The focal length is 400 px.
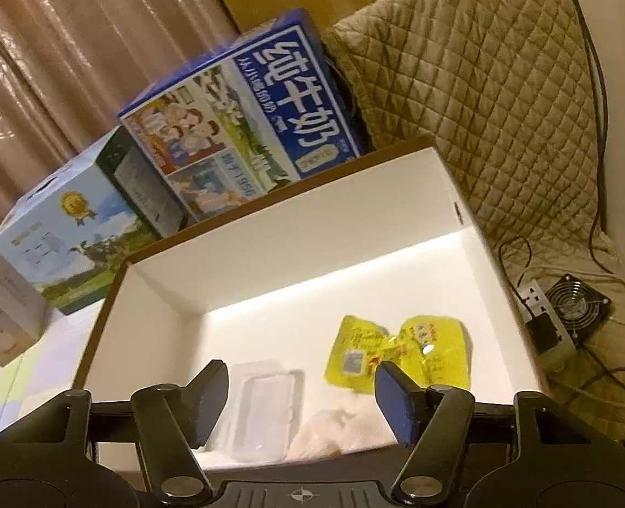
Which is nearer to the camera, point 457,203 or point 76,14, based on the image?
point 457,203

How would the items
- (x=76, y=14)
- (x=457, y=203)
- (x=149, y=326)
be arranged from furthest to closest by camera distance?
1. (x=76, y=14)
2. (x=149, y=326)
3. (x=457, y=203)

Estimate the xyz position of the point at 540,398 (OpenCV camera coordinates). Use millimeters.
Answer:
(53, 33, 79)

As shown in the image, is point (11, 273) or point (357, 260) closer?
point (357, 260)

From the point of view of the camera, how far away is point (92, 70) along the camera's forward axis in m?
1.198

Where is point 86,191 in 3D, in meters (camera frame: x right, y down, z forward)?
(-0.309, -0.089, 0.494)

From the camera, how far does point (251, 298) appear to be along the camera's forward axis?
0.461 m

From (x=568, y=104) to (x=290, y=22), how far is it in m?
0.451

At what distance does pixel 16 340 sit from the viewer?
60.9 cm

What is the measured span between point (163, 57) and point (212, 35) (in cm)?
20.0

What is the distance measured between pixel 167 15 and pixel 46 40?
476 mm

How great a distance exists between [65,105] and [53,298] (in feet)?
3.296

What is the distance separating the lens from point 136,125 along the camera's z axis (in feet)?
1.657

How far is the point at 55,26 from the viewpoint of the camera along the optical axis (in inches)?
42.16

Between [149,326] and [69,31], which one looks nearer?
[149,326]

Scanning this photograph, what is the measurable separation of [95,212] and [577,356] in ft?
2.504

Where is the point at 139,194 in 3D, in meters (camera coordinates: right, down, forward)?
(-0.250, -0.088, 0.550)

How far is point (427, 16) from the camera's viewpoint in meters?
0.473

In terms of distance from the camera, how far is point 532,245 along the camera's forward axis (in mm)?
681

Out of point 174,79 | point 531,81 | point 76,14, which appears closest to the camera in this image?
point 174,79

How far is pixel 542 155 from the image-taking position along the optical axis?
58.6 centimetres

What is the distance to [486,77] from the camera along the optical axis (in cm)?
52.2

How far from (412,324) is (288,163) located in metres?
0.302
